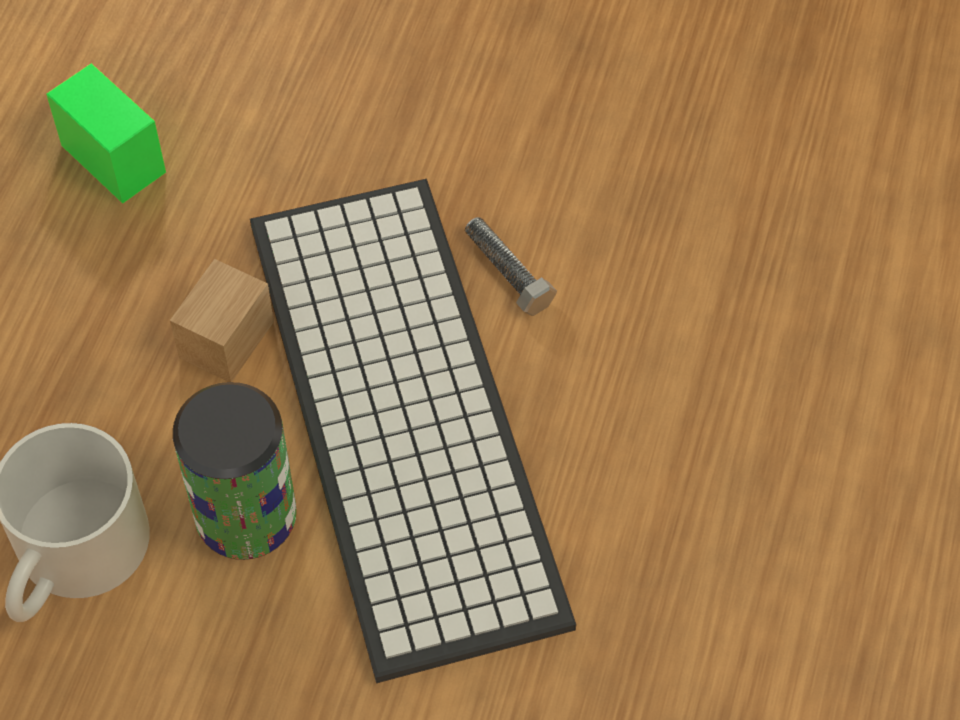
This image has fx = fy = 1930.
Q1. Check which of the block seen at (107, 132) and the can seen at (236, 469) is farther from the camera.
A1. The block.

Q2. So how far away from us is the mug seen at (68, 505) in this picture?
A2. Approx. 1.26 meters.

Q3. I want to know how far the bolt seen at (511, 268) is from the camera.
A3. Approx. 1.33 meters.

